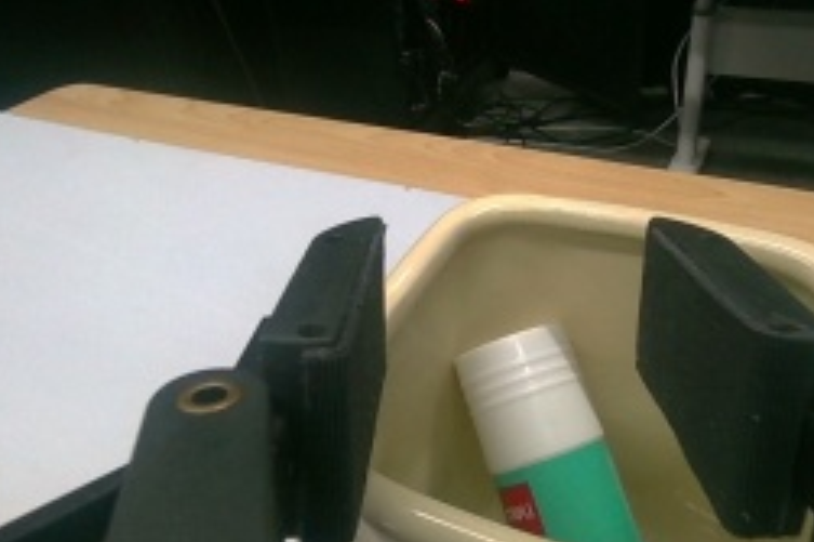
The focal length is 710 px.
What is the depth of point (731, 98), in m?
1.921
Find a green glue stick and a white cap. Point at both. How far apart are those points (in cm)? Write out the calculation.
Green glue stick: pixel (549, 462), depth ≈ 13.5 cm
White cap: pixel (520, 384), depth ≈ 14.1 cm
Difference in the image plane ≈ 1.4 cm
Depth difference = 14.1 - 13.5 = 0.6 cm
Straight-line distance = √(difference in the image plane² + depth difference²) = √(1.4² + 0.6²) = 1.5 cm
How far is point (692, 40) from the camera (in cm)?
149.0
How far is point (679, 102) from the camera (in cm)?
179.2
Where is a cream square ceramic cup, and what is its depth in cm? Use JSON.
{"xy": [526, 261], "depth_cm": 14.9}
